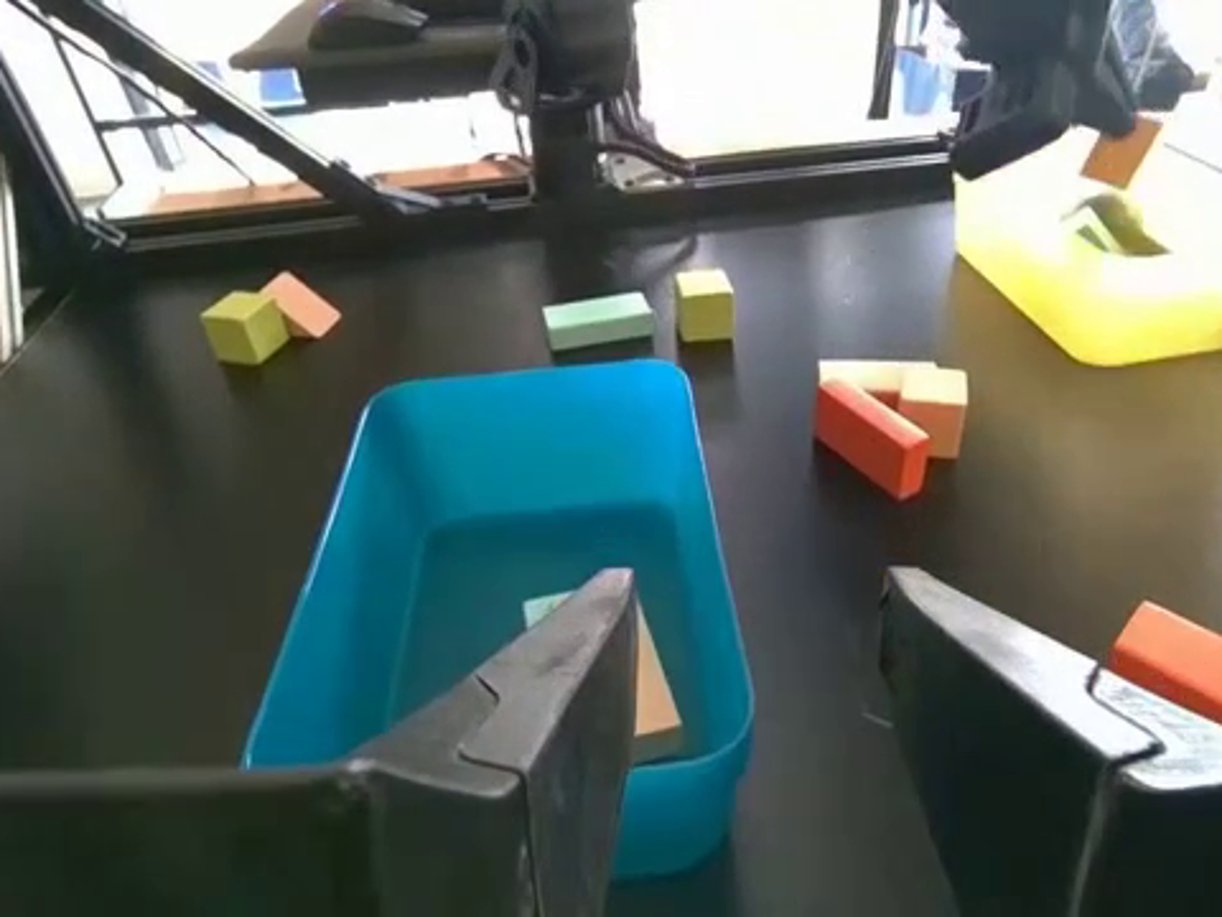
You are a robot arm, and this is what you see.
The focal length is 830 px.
- Tell me if the green block near [248, 332] is wider than 4 inches. True or false?
- false
- Which has more distance from the camera: the green block near [248, 332] or the blue tray near [525, 482]?
- the green block
